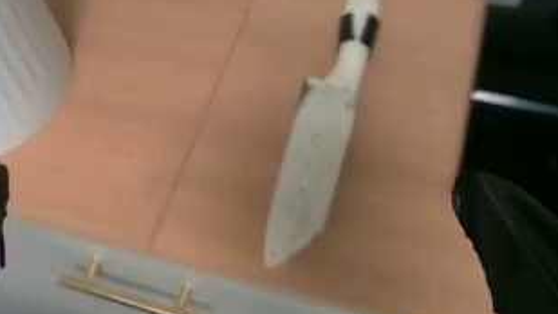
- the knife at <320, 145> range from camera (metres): 0.447
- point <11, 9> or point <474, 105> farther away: point <474, 105>
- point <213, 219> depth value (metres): 0.427
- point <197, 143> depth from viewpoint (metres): 0.460
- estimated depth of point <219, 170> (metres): 0.448
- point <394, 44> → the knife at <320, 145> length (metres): 0.120
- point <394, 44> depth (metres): 0.506
